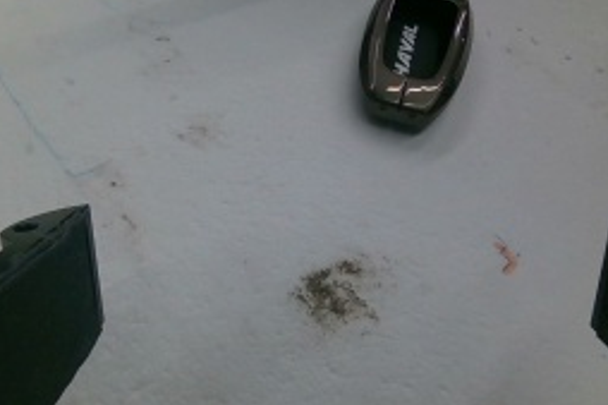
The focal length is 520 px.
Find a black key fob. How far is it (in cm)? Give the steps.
Position in the image: (415, 46)
Opposite edges: (372, 17), (471, 45)
Span in the image = √((471 − 372)² + (45 − 17)²) = 103 px
Real span ≈ 4.0 cm
Distance = focal length × real span ÷ span in the image = 520 × 4.0 ÷ 103 = 20.2 cm
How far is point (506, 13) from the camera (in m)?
0.25
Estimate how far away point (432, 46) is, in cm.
20.6
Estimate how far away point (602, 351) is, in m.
0.14
